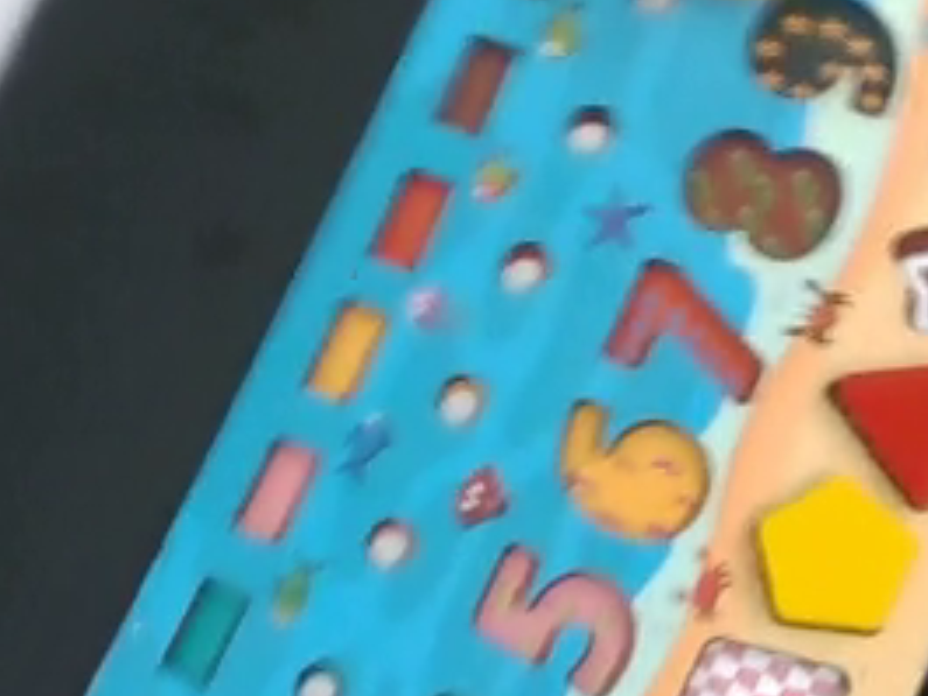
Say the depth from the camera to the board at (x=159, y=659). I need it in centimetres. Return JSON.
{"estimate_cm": 51.5}
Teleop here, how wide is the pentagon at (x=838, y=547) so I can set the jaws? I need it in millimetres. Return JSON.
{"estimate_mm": 34}
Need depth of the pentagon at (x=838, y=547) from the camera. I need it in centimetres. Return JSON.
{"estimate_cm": 47.9}
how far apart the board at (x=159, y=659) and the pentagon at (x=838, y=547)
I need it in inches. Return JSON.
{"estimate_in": 6.6}
